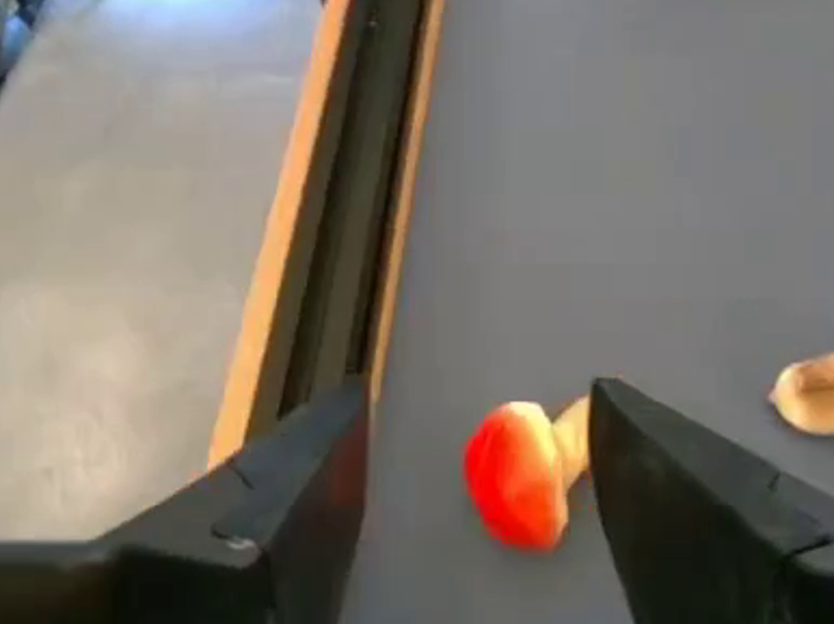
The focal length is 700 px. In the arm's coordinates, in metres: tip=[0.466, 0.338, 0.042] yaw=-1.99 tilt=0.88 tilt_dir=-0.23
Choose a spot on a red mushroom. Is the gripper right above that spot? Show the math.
Red mushroom: pixel (521, 476)
Spot straight below the gripper: (509, 451)
Error right in the picture ≈ 0.002 m
Error up in the picture ≈ -0.005 m
Picture right, in the arm's axes = (cos(yaw), sin(yaw)) = (cos(-1.99), sin(-1.99)) = (-0.407, -0.913)
Picture up, in the arm's axes = (-sin(yaw), cos(yaw)) = (0.913, -0.407)
Move = error right · picture right + error up · picture up = 0.002 · (-0.407, -0.913) + (-0.005) · (0.913, -0.407) = (-0.005, 0.000) m
New position = tip + move = (0.466, 0.338) + (-0.005, 0.000) = (0.461, 0.338) m
Distance to move = √((-0.005)² + 0.000²) = 0.005 m
Lined up (within 0.02 m)? 0.005 < 0.02, so yes
